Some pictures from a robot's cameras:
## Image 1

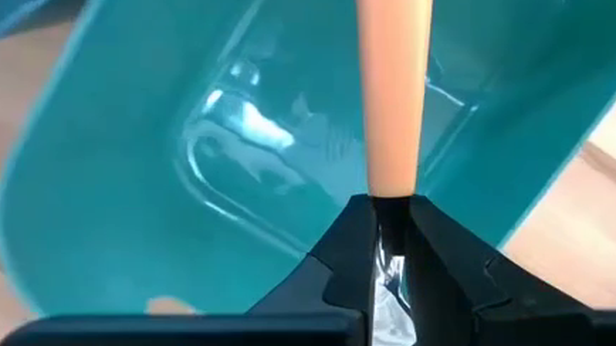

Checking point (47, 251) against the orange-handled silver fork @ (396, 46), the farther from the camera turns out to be point (47, 251).
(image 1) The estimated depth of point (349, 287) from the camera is 66 millimeters.
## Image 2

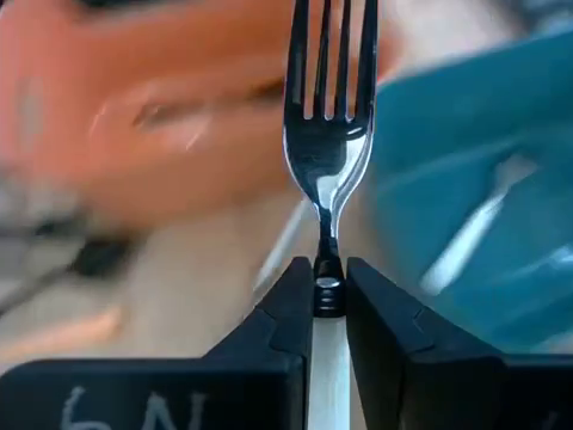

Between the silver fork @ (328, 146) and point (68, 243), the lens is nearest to the silver fork @ (328, 146).
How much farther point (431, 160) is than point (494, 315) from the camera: 51 millimeters.
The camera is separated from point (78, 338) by 301 millimeters.
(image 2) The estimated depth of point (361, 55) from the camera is 96 millimeters.
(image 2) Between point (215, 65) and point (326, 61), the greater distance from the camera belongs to point (215, 65).
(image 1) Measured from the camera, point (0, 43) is 268 millimeters away.
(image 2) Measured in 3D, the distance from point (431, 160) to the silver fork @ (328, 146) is 280 millimeters.
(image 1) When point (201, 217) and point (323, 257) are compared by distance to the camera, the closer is point (323, 257).
